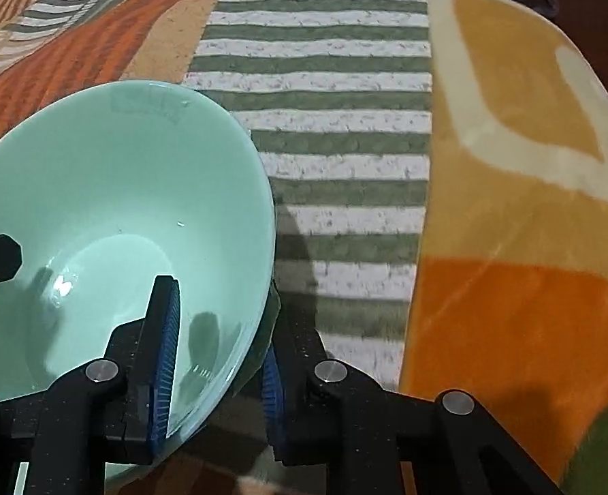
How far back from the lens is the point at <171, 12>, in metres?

around 0.239 m

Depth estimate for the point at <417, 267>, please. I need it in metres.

around 0.148 m

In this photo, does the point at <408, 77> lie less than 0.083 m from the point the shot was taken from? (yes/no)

no

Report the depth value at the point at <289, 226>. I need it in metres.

around 0.164 m

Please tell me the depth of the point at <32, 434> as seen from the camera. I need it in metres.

around 0.059 m

